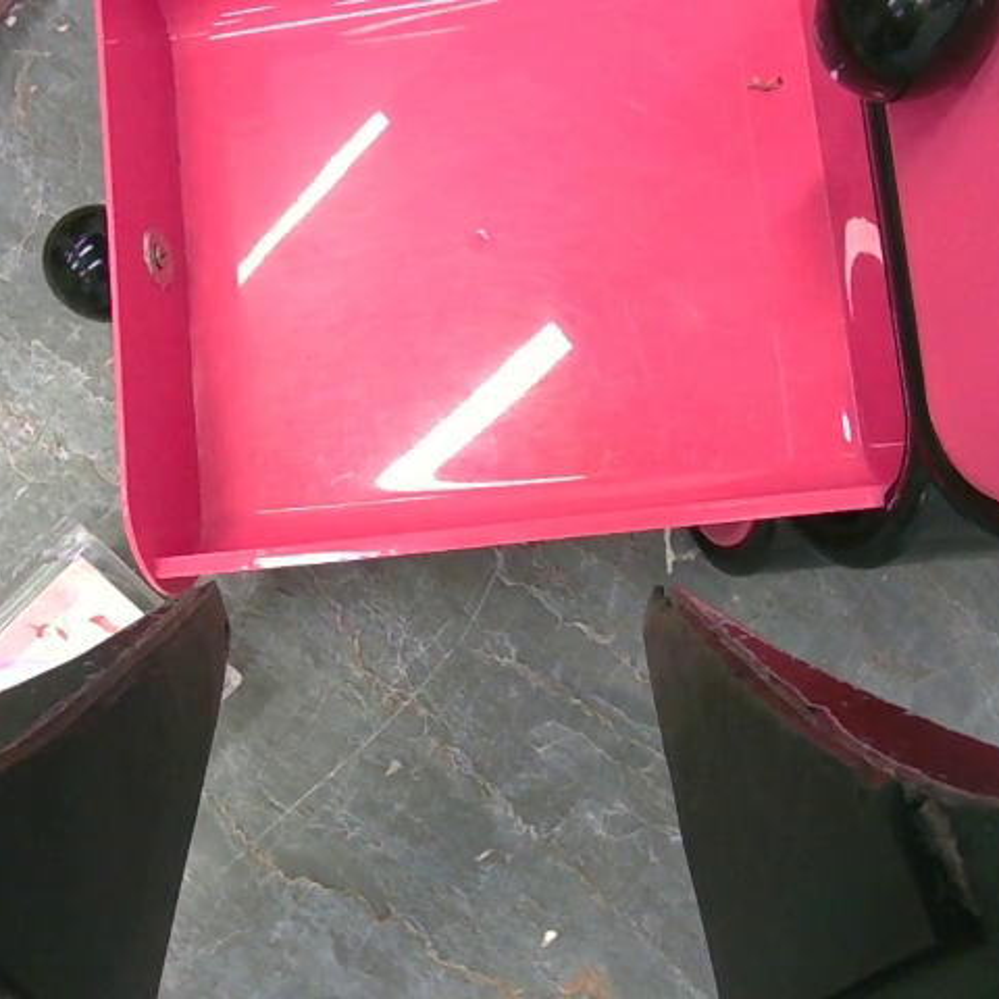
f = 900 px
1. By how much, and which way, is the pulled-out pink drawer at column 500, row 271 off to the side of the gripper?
Approximately 1.7 cm to the right.
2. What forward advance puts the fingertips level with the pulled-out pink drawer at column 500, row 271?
12.2 cm along the approach axis.
